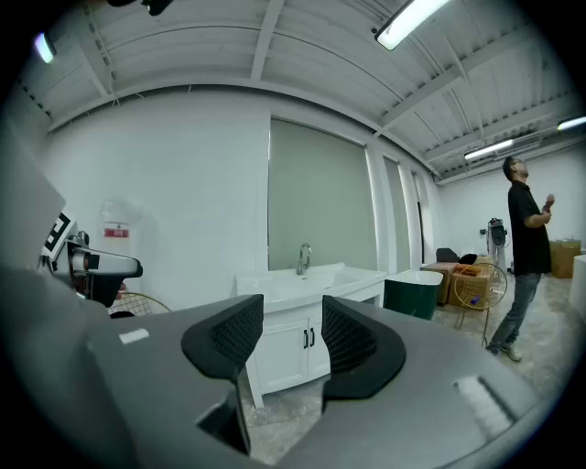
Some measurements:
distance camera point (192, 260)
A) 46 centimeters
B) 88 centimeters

B)

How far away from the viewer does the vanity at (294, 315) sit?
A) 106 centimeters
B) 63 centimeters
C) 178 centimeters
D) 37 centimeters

B)

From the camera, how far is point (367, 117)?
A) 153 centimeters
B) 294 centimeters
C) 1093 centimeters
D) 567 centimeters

A)

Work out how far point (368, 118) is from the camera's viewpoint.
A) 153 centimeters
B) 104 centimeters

A)

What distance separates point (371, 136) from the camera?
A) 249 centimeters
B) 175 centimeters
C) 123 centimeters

B)

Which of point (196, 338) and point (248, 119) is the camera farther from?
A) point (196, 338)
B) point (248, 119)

B)

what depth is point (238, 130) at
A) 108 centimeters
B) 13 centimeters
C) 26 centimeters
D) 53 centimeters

A)

